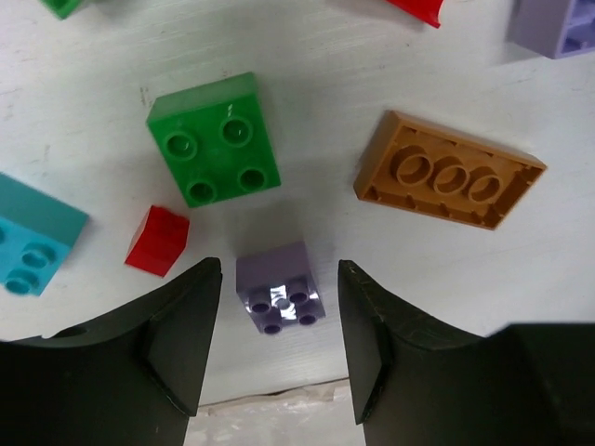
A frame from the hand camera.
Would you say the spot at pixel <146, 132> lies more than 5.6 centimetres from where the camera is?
yes

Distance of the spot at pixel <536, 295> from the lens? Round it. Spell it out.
twenty-one centimetres

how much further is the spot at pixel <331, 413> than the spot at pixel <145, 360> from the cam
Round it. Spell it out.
nineteen centimetres

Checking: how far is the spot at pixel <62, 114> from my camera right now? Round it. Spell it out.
eleven centimetres

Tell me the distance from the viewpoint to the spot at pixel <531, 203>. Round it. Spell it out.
sixteen centimetres

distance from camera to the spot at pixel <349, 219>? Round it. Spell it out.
fifteen centimetres

